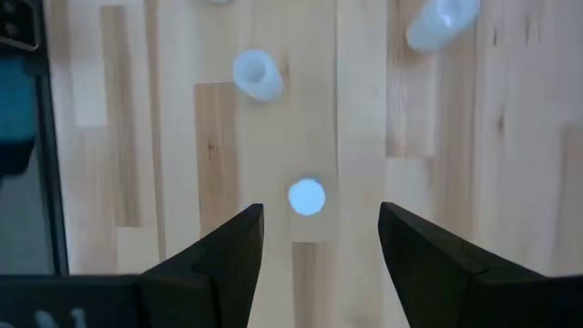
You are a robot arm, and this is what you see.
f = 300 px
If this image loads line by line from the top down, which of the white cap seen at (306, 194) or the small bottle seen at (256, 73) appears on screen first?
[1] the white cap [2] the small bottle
2
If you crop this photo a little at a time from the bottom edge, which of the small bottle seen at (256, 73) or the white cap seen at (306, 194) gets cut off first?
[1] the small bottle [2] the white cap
2
